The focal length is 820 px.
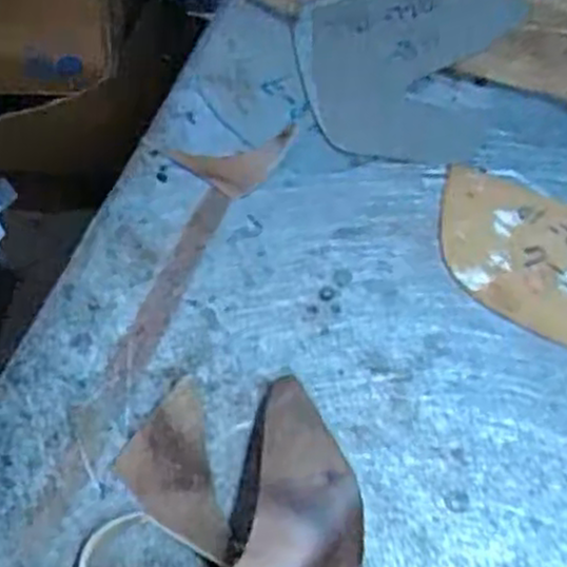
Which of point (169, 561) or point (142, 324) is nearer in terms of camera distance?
point (169, 561)

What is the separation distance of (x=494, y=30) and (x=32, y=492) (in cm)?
34.4

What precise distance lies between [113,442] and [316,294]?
0.391 feet

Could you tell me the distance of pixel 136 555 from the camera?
0.348 metres

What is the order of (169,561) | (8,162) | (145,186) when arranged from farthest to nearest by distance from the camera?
(8,162) > (145,186) > (169,561)

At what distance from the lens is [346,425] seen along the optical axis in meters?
0.374

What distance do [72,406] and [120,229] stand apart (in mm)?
94

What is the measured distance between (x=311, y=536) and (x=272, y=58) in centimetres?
26.5

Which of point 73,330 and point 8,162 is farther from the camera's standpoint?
point 8,162

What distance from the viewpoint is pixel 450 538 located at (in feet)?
1.153

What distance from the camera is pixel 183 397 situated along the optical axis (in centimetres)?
37.9

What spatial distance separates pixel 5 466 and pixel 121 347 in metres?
0.075

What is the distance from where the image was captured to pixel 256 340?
0.392 meters

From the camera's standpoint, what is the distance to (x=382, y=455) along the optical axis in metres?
0.367

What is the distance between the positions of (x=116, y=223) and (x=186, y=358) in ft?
0.271

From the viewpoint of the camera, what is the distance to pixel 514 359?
384mm

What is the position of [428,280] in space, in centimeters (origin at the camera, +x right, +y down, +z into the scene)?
(7.1, -0.1, 40.3)

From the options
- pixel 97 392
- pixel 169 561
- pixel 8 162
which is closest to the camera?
pixel 169 561

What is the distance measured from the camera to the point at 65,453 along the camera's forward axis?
0.367m

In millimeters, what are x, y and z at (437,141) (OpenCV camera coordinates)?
(81, -75, 434)

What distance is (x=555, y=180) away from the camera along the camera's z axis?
423 mm

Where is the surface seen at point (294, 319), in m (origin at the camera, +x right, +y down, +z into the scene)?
(0.005, 0.018, 0.396)

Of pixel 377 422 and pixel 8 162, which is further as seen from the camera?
pixel 8 162
